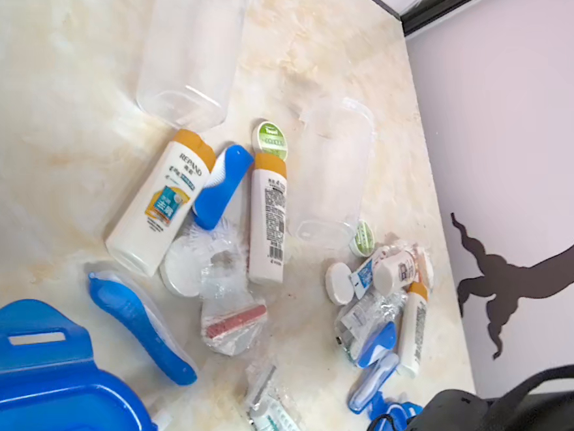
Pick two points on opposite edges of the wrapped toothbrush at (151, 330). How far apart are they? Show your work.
Real span ≈ 10.6 cm
Edges: (92, 270), (196, 376)
Span in the image = √((196 − 92)² + (376 − 270)²) = 148 px
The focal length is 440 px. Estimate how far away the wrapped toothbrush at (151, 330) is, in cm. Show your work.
Depth = focal length × real span ÷ span in the image = 440 × 10.6 ÷ 148 = 31.5 cm
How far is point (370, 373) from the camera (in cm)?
50.9
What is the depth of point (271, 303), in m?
0.43
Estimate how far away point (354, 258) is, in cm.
55.2
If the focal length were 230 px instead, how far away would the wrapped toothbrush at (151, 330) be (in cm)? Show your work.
Depth = focal length × real span ÷ span in the image = 230 × 10.6 ÷ 148 = 16.5 cm
